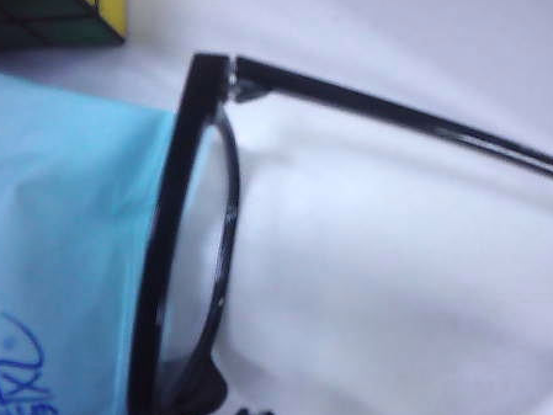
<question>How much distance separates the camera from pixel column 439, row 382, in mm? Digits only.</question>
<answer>134</answer>
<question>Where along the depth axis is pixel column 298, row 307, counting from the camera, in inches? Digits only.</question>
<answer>5.5</answer>
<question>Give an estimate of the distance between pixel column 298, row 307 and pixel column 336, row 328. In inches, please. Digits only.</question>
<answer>0.4</answer>
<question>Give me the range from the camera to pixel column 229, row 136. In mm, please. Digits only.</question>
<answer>144</answer>
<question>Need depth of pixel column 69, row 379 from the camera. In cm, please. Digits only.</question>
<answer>11.1</answer>
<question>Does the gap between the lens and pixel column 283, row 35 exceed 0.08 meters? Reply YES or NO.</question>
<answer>YES</answer>
